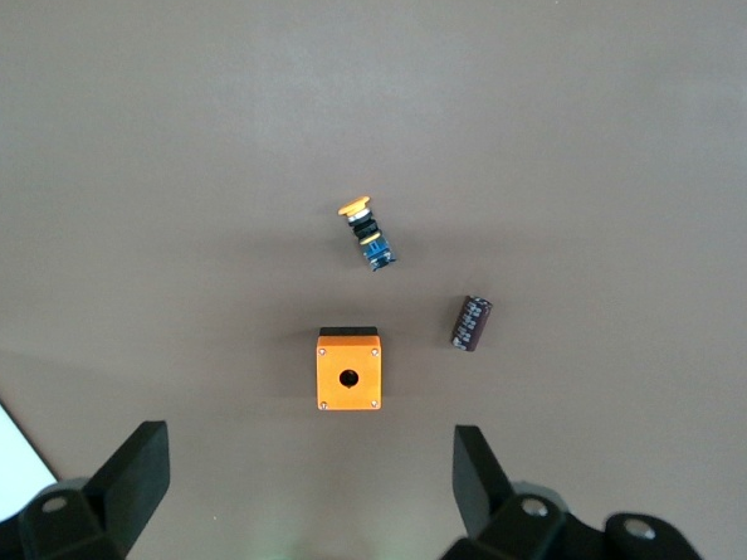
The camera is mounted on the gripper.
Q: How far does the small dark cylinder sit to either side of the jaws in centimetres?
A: right by 16.0
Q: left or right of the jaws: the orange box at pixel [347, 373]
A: right
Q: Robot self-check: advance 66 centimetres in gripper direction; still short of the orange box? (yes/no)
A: no
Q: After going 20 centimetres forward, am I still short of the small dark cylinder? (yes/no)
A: yes
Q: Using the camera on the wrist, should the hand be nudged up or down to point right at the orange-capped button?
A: up
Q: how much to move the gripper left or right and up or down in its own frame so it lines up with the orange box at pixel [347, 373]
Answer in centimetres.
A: right by 1.4, then down by 11.5
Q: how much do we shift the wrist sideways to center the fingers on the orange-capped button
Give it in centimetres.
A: right by 3.8
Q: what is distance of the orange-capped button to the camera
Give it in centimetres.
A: 54.2
